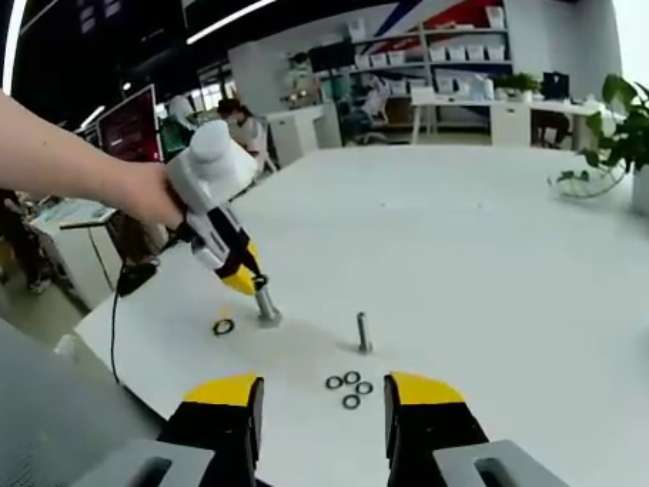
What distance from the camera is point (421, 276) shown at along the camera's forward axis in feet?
1.451

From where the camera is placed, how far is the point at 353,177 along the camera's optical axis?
90.0 cm

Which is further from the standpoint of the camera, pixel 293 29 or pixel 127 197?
pixel 293 29

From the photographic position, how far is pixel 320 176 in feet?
3.199

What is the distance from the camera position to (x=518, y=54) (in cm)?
348.9

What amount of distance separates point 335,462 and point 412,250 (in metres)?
0.366

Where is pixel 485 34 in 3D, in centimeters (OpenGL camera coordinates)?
(277.3, 351.0, -365.5)

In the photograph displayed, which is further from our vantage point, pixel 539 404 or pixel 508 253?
pixel 508 253

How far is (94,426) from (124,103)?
84.6 centimetres

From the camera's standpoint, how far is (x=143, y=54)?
12.922 ft

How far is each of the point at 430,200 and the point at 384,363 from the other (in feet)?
1.485

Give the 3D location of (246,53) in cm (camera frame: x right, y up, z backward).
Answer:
(-165.8, 412.7, -545.0)

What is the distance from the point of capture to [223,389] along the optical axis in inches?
3.48

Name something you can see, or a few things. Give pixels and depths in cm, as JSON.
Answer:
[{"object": "thick stud", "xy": [266, 307], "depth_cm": 39.4}, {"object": "loose washer", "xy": [223, 326], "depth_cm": 42.4}]

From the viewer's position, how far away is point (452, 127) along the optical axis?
186.65 inches

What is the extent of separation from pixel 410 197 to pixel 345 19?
570.6 cm

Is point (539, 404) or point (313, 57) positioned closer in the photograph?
point (539, 404)

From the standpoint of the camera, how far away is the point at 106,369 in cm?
36.2
